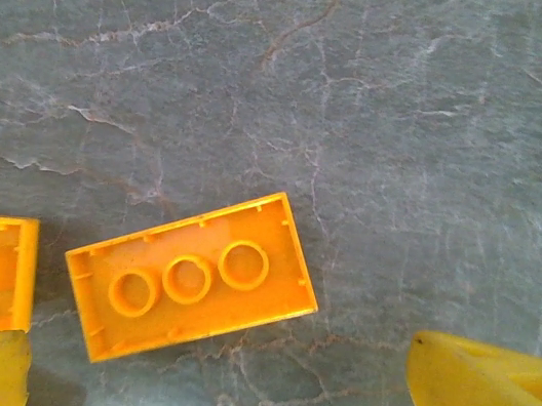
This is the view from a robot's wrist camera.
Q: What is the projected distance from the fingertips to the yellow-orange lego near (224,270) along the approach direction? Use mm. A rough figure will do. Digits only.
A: 20
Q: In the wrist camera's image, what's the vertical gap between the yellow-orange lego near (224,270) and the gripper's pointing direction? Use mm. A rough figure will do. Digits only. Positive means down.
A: -8
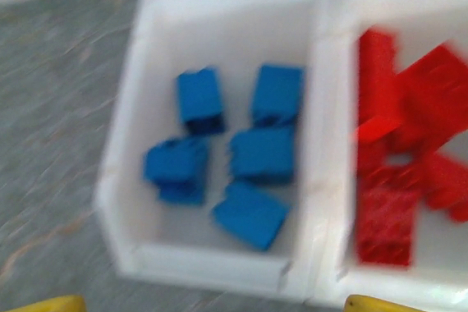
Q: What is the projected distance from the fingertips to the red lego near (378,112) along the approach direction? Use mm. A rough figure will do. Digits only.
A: 113
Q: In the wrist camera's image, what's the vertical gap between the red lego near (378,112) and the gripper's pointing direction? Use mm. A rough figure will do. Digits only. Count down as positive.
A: -33
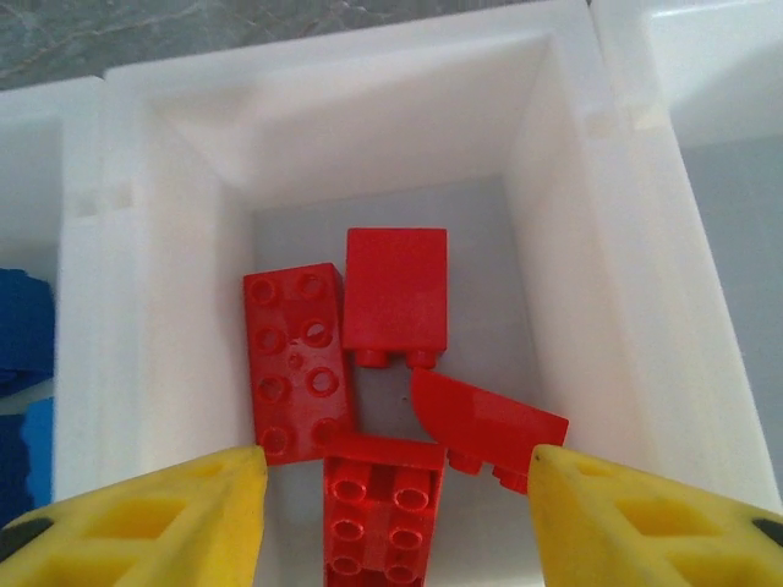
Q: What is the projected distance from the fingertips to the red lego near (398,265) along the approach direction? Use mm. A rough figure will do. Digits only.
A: 68
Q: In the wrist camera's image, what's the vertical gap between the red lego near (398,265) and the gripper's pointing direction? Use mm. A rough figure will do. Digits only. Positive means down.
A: -14
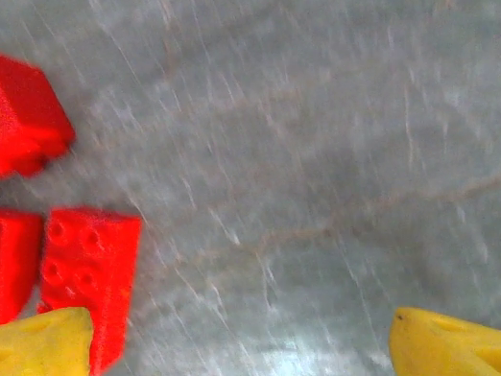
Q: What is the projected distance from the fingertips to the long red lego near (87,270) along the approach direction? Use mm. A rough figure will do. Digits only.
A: 46
